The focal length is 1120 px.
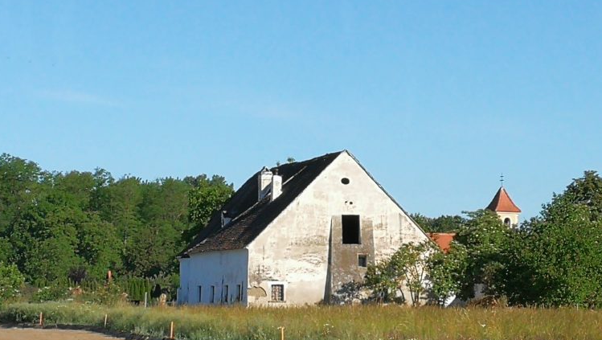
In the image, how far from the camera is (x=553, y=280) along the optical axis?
4175cm

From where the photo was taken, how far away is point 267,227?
5496 cm

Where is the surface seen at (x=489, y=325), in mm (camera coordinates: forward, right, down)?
(25036, 4235, 3479)

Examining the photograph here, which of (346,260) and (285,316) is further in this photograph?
(346,260)

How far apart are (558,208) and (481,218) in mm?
11450

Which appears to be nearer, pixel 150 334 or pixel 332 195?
pixel 150 334

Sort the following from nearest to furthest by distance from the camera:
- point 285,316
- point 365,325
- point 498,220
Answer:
point 365,325 → point 285,316 → point 498,220

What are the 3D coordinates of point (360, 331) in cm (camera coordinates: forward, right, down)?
(2765, 147, 400)

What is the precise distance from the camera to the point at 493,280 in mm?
47698

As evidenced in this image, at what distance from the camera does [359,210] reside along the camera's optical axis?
186 feet

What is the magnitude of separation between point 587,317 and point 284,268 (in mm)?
30172

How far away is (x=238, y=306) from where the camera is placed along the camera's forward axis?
157ft

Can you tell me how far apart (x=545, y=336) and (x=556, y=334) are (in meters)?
0.24

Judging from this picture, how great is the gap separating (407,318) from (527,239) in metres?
15.3

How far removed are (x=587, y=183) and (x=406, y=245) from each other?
26.2 m

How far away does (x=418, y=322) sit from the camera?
28.6m

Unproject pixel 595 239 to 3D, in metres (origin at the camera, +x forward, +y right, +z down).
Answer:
(42.56, 11.21, 2.63)

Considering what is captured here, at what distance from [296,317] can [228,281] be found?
917 inches

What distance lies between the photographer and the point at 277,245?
55.0 m

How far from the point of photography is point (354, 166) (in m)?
57.1

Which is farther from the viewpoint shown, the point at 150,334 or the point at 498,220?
the point at 498,220

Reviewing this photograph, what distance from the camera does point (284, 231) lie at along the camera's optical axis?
55.3 m

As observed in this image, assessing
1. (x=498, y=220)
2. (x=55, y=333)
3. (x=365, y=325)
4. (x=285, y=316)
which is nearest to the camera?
(x=365, y=325)
